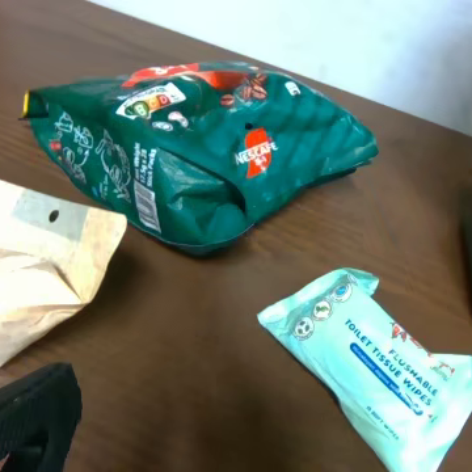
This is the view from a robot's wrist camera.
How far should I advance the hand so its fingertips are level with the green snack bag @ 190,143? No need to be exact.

Still 20 centimeters.

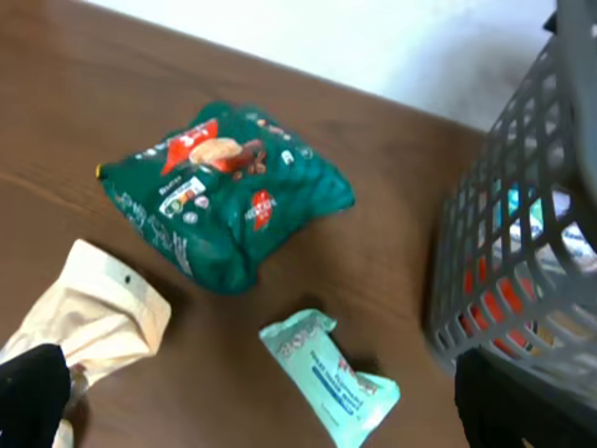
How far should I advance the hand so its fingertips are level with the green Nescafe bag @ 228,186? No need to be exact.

Still 31 centimeters.

